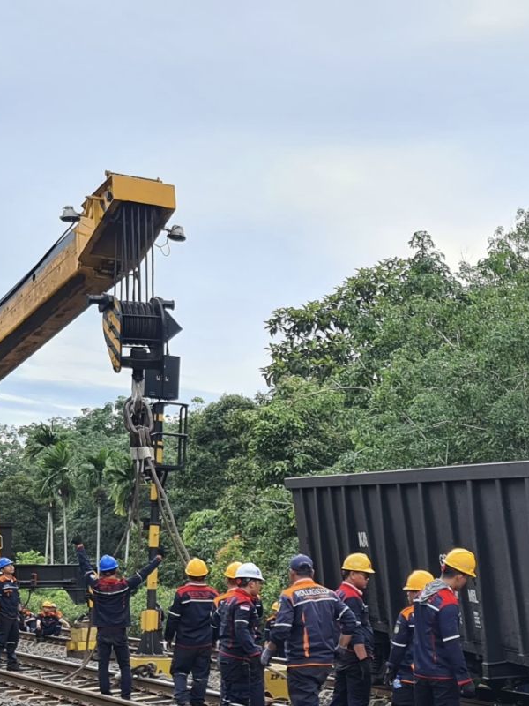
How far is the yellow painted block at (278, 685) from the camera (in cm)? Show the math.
Edges: (275, 663), (278, 701)
True size ≈ 39.9 cm
Size in the image = √((278 − 275)² + (701 − 663)²) = 38 px
Focal length ≈ 1100 px
Depth = focal length × true size ÷ size in the image = 1100 × 39.9 ÷ 38 = 1155.0 cm
